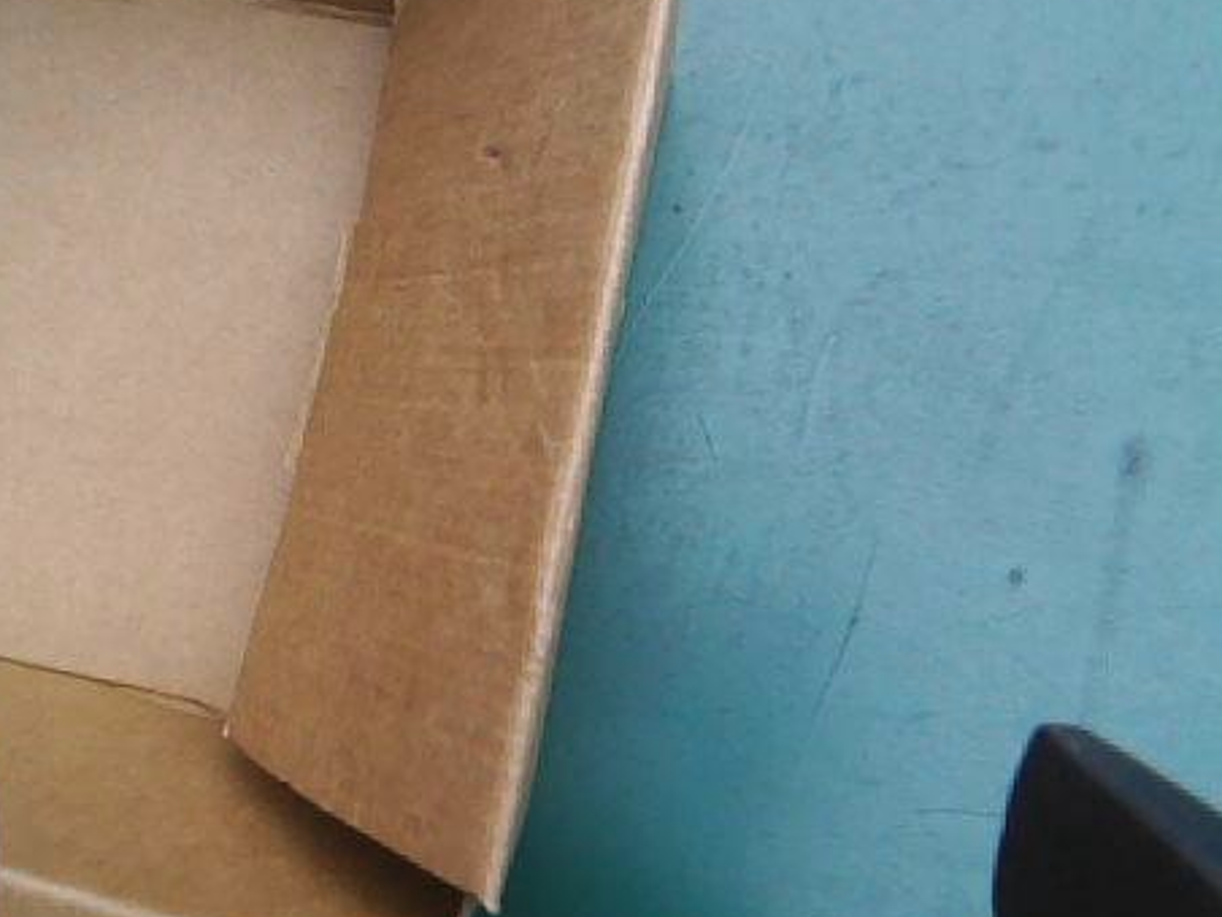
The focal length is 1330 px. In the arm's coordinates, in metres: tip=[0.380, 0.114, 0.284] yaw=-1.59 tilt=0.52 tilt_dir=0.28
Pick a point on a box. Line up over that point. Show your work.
Box: pixel (136, 407)
Spot straight below the gripper: (618, 706)
Error right in the picture ≈ -0.122 m
Error up in the picture ≈ 0.072 m
Picture right, in the arm's axes = (cos(yaw), sin(yaw)) = (cos(-1.59), sin(-1.59)) = (-0.019, -1.000)
Picture up, in the arm's axes = (-sin(yaw), cos(yaw)) = (1.000, -0.019)
Move = error right × picture right + error up × picture up = -0.122 × (-0.019, -1.000) + 0.072 × (1.000, -0.019) = (0.074, 0.121) m
Goal = tip + move = (0.380, 0.114) + (0.074, 0.121) = (0.454, 0.235) m
Distance to move = √(0.074² + 0.121²) = 0.142 m
Lined up before moving (within 0.02 m)? 0.142 ≥ 0.02, so no
